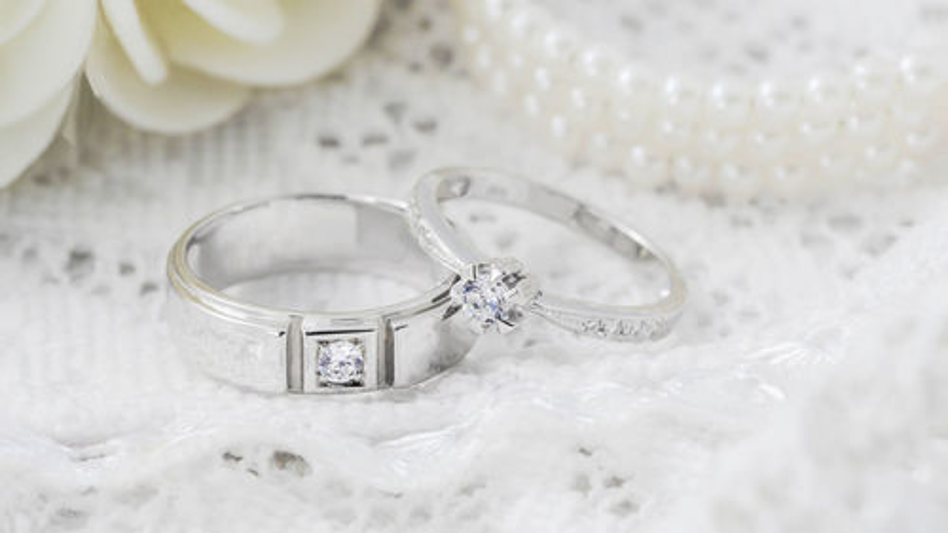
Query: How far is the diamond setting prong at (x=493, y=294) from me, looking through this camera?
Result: The diamond setting prong at (x=493, y=294) sits about 5.4 in away.
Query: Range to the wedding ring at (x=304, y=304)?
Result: Close to 5.9 in.
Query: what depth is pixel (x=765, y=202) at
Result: 6.1 in, roughly.
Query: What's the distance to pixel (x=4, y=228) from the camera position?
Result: Somewhere near 5.9 in.
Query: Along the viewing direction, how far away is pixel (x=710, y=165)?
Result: The depth is 6.1 in.
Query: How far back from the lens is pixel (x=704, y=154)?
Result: About 6.1 in from the camera.
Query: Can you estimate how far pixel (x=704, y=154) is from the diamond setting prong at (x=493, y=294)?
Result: 1.0 in or so.
